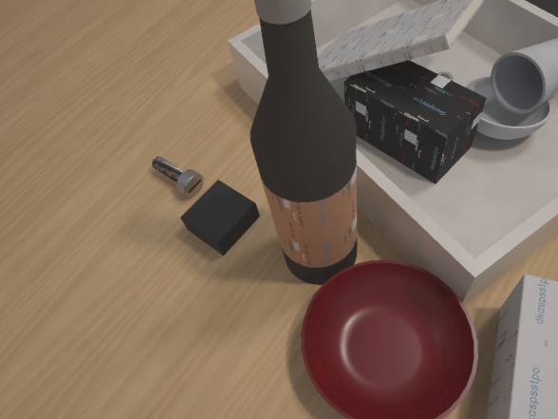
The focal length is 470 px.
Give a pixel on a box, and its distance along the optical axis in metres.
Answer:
(415, 116), 0.463 metres

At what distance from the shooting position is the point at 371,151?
0.545 meters

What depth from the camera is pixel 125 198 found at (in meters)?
0.564

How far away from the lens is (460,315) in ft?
1.315

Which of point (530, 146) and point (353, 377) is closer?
point (353, 377)

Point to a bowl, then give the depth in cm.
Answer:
(389, 346), 42.2 cm

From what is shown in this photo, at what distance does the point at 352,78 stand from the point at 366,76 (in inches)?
0.60

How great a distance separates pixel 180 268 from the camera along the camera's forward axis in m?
0.501

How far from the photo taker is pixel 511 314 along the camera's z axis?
0.380 metres

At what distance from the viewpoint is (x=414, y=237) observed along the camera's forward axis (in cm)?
42.7

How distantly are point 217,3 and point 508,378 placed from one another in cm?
66.9

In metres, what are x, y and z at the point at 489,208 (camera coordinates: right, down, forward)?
(0.219, -0.001, 0.483)

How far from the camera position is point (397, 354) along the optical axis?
417 mm

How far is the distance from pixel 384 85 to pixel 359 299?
225 mm

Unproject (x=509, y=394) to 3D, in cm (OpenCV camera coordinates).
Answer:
(16.3, 13.1, 32.8)

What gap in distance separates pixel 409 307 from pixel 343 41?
0.336m

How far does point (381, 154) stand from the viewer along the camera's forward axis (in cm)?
54.1

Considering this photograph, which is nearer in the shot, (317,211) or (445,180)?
(317,211)

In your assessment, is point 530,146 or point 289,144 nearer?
point 289,144

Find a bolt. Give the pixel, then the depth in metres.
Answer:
(184, 180), 0.528 metres
